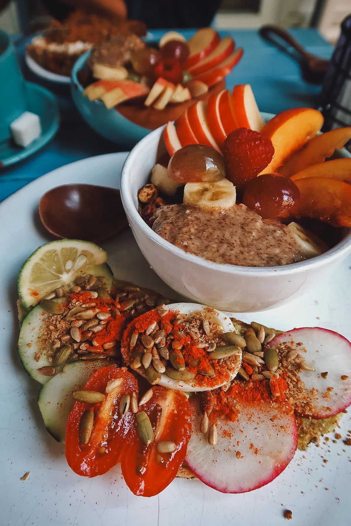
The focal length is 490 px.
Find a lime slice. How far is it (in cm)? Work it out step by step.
Location: (55, 268)
Opposite edges: (18, 289), (96, 245)
Span in pixels = sqrt((96 - 18)**2 + (289 - 245)**2) = 90 px
Real span ~ 4.1 cm
Distance = focal length * real span / span in pixels = 490 * 4.1 / 90 = 22.3 cm
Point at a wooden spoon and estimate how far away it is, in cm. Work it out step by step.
Location: (83, 212)
Opposite edges: (39, 208), (125, 215)
Span in pixels = sqrt((125 - 39)**2 + (215 - 208)**2) = 86 px
Real span ~ 4.4 cm
Distance = focal length * real span / span in pixels = 490 * 4.4 / 86 = 25.1 cm
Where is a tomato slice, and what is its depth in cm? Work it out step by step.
Location: (103, 425)
Opposite edges: (84, 475), (121, 368)
Span in pixels = sqrt((121 - 84)**2 + (475 - 368)**2) = 113 px
Real span ~ 4.1 cm
Distance = focal length * real span / span in pixels = 490 * 4.1 / 113 = 17.8 cm
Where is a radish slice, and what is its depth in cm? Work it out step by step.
Location: (246, 439)
Opposite edges: (188, 465), (297, 431)
Span in pixels = sqrt((297 - 188)**2 + (465 - 431)**2) = 114 px
Real span ~ 4.1 cm
Distance = focal length * real span / span in pixels = 490 * 4.1 / 114 = 17.6 cm
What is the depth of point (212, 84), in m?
0.296
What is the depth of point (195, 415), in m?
0.187
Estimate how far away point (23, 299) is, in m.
0.212
